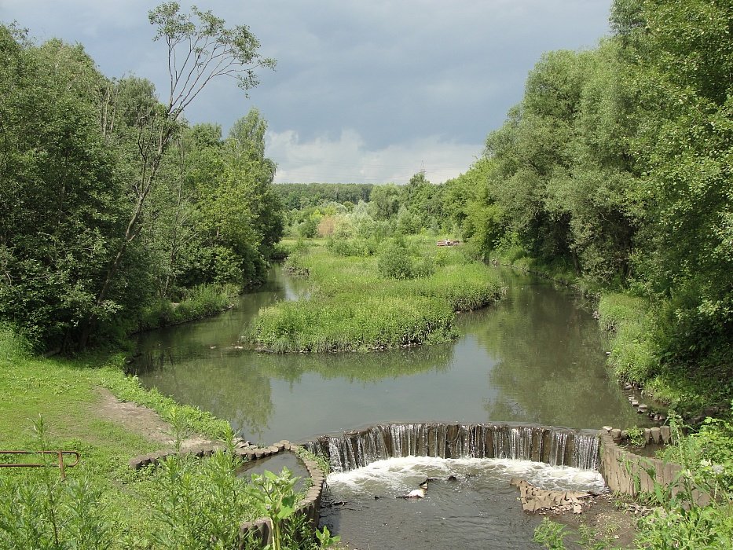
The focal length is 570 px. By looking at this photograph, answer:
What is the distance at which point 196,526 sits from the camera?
4555mm

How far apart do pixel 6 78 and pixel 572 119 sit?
3031cm

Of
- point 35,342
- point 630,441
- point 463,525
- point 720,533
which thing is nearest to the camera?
point 720,533

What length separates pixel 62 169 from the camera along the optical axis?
1767 cm

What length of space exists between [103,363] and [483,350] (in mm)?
13623

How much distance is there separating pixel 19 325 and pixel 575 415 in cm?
1621

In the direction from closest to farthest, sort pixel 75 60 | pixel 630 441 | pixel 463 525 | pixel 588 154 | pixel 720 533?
pixel 720 533 < pixel 463 525 < pixel 630 441 < pixel 588 154 < pixel 75 60

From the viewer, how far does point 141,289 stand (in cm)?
2098

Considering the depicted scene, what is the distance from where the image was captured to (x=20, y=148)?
1738cm

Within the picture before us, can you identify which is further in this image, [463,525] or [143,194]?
[143,194]

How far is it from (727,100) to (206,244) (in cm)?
2979

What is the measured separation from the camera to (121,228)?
19469 mm

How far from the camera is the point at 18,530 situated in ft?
14.3

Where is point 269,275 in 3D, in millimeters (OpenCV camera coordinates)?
(-8472, 34, 49625)

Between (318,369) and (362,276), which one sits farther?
(362,276)

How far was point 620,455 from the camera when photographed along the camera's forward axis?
36.1 ft

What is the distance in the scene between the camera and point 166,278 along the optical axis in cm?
3047

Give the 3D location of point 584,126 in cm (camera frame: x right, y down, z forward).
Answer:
(1046, -712, 2742)

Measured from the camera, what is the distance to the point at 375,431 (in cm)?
1330

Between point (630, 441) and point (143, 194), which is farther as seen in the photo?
point (143, 194)

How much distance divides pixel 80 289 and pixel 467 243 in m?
45.7

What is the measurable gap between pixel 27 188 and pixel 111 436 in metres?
9.71

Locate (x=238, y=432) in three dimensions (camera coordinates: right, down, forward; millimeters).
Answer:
(-3168, 3897, 14117)
